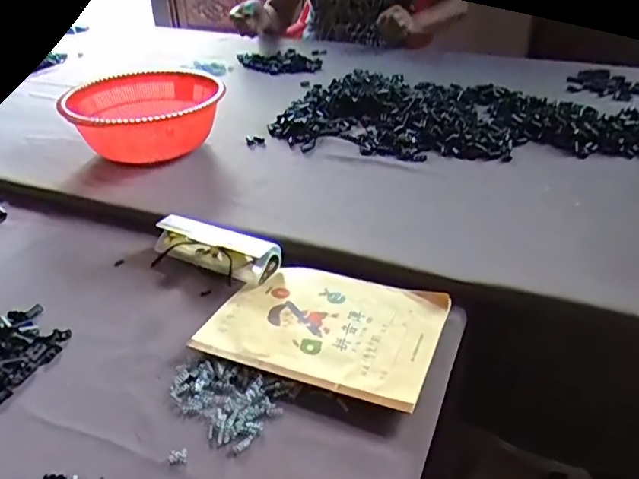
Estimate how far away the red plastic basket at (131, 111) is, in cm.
83.9
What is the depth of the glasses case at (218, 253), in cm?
60.0
